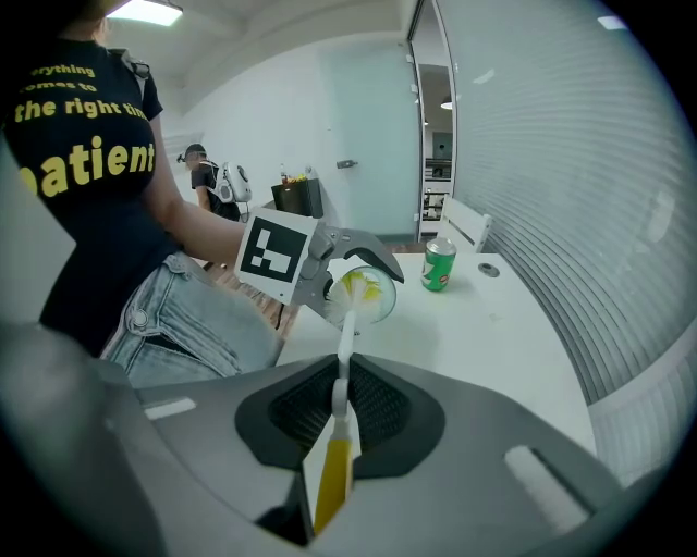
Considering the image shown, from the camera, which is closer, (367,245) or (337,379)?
(337,379)

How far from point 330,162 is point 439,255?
1881 millimetres

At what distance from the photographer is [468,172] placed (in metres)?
0.640

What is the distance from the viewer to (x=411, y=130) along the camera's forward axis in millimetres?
1330

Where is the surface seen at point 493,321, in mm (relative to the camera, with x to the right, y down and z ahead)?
(314, 102, 272)

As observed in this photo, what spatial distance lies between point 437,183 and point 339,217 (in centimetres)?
137.7

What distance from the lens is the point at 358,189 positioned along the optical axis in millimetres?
1823

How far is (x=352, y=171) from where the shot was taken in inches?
67.05

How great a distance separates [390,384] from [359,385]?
3.0 centimetres

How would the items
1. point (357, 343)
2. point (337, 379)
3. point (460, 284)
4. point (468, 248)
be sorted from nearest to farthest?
point (337, 379) → point (357, 343) → point (460, 284) → point (468, 248)

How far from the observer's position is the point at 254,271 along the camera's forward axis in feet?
0.472

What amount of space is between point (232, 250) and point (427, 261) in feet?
1.223

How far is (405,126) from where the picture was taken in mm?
1319

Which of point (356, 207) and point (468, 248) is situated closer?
point (468, 248)

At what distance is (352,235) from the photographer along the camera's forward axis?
200mm

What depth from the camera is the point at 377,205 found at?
1907 mm

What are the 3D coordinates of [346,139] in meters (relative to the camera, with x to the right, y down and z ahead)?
(0.010, -1.454, 1.496)
